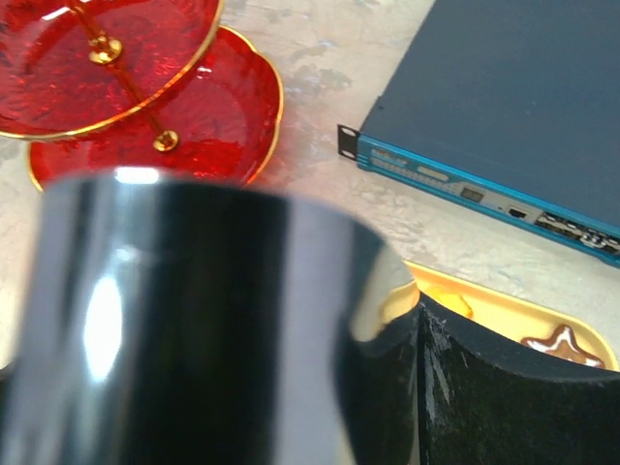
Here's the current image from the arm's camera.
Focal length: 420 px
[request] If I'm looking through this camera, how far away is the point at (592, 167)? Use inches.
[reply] 12.2
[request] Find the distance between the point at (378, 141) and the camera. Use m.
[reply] 0.334
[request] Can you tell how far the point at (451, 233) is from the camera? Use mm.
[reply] 342
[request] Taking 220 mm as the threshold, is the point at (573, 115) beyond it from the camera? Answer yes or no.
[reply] Yes
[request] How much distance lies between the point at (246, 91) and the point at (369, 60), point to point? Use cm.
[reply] 12.8
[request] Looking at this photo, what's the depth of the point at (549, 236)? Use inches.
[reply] 13.0
